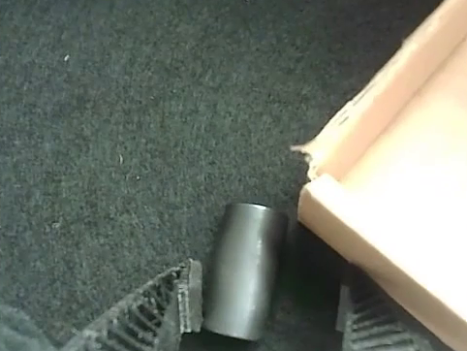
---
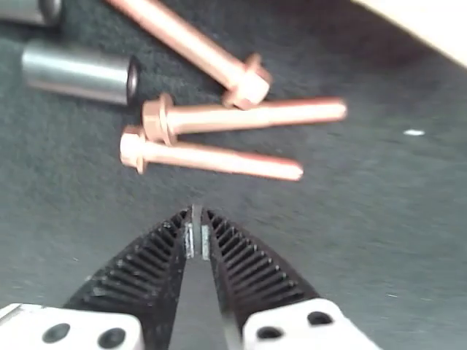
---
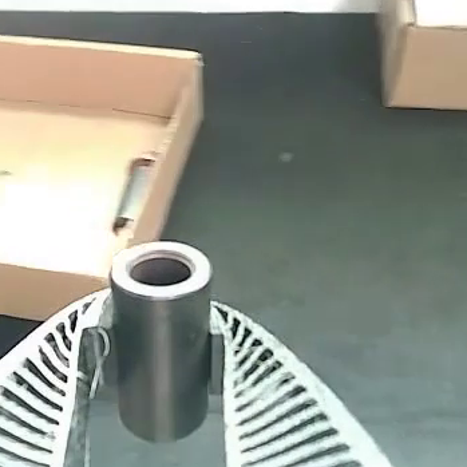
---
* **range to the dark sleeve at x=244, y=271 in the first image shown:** 12.2 cm
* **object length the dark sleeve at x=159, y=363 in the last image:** 4.1 cm
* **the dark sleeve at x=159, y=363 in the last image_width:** 1.9 cm
